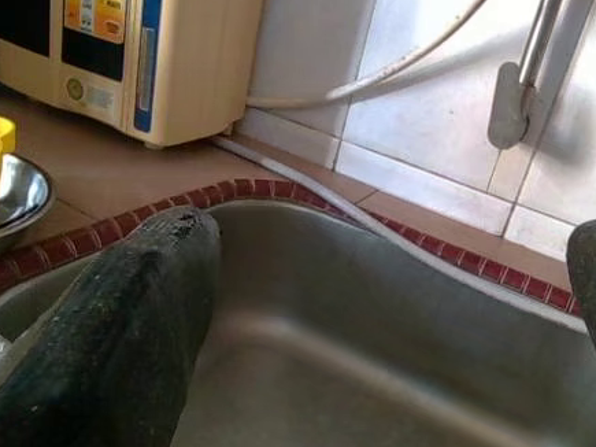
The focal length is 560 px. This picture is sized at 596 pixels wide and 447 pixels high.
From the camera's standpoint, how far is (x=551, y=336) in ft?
1.407

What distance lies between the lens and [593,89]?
0.451m

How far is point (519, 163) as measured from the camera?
19.69 inches

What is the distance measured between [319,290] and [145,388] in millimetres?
463

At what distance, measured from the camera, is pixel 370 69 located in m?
0.547

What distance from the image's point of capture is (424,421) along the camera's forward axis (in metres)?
0.492

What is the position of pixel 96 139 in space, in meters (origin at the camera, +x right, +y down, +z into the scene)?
(-0.191, -0.081, 0.529)

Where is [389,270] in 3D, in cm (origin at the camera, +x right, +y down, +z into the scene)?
(8.3, 4.2, 48.7)

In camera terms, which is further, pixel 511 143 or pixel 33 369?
pixel 511 143

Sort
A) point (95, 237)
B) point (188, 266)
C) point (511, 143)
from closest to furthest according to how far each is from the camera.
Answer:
point (188, 266) → point (95, 237) → point (511, 143)

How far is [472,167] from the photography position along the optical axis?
1.718 ft

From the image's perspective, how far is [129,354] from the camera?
6.5 centimetres

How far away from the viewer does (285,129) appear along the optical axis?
2.009 ft

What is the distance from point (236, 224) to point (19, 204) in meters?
0.200

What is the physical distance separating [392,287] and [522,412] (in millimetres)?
155

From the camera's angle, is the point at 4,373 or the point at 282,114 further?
the point at 282,114

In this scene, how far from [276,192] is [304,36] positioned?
17.9 centimetres

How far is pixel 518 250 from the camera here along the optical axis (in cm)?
50.6

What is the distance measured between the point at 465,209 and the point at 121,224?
325 millimetres

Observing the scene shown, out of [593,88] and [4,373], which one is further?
[593,88]

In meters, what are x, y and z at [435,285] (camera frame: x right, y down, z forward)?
(0.120, 0.054, 0.469)

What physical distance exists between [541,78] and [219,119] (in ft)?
1.025

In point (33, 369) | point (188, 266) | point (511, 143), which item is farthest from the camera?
point (511, 143)
